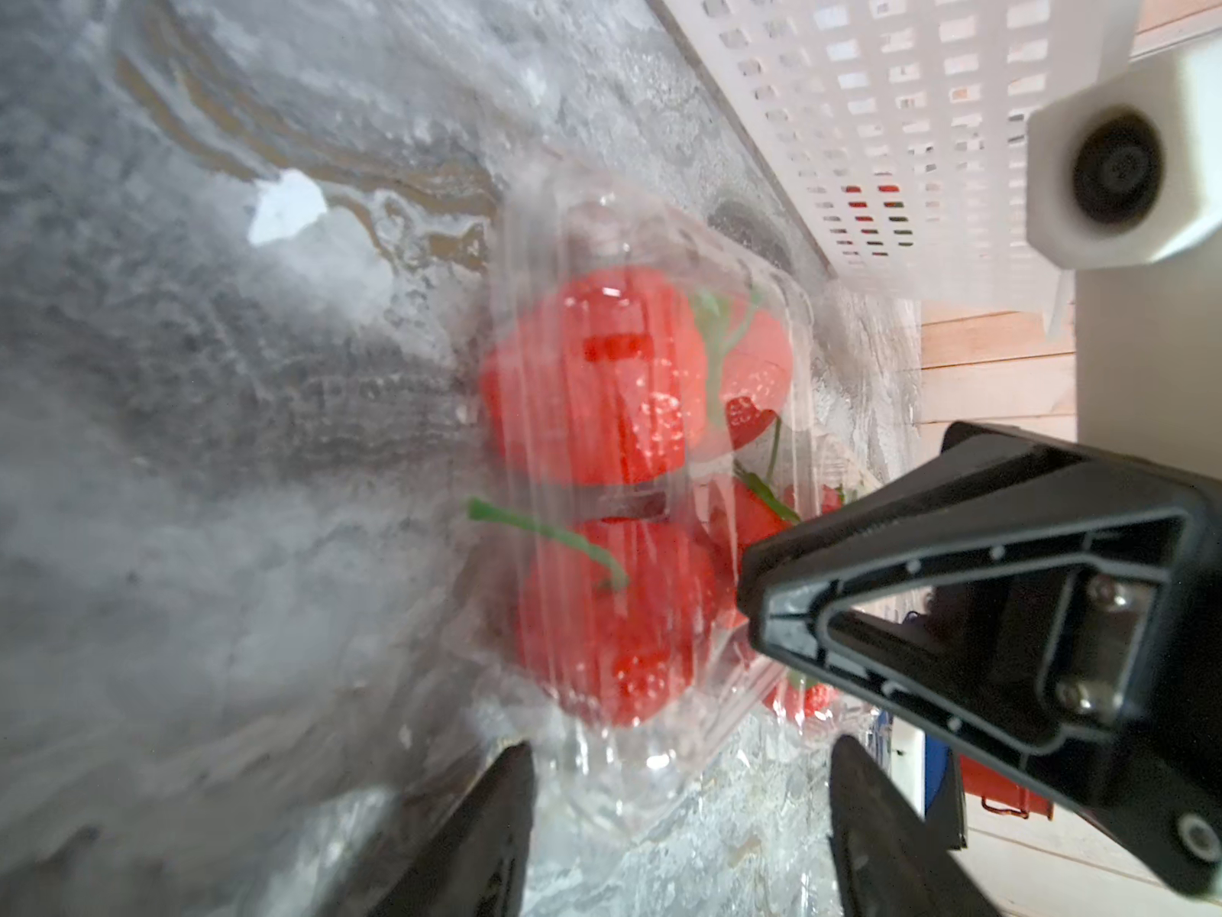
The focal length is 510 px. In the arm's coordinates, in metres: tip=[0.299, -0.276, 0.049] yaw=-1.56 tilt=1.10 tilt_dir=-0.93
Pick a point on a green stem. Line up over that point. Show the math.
Green stem: at (483, 510)
Spot straight below the gripper: (552, 721)
Offset right in the image: about -0.020 m
Offset up in the image: about 0.043 m
Image right, in the arm's axes = (cos(yaw), sin(yaw)) = (cos(-1.56), sin(-1.56)) = (0.011, -1.000)
Image up, in the arm's axes = (-sin(yaw), cos(yaw)) = (1.000, 0.011)
Move = offset right * image right + offset up * image up = -0.020 * (0.011, -1.000) + 0.043 * (1.000, 0.011) = (0.043, 0.020) m
New position = tip + move = (0.299, -0.276) + (0.043, 0.020) = (0.342, -0.256) m
Length of the move = sqrt(0.043^2 + 0.020^2) = 0.047 m
Lined up already (within 0.02 m)? 0.047 >= 0.02, so no
